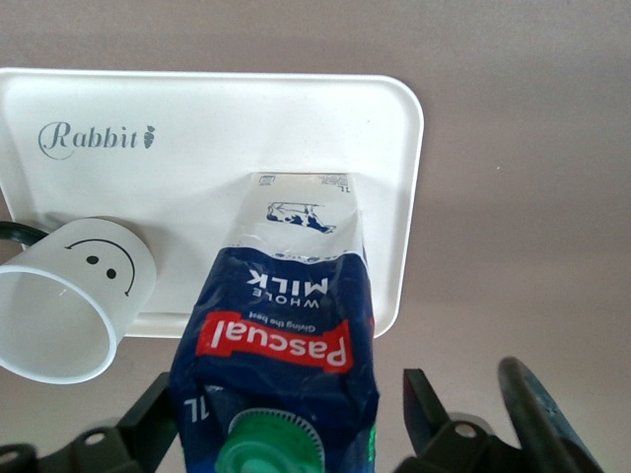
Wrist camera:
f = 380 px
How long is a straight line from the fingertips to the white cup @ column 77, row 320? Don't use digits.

twenty-one centimetres

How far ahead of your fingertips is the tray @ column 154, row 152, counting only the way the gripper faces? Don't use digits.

thirteen centimetres

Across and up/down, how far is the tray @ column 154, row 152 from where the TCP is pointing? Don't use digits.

left: eleven centimetres, up: eleven centimetres

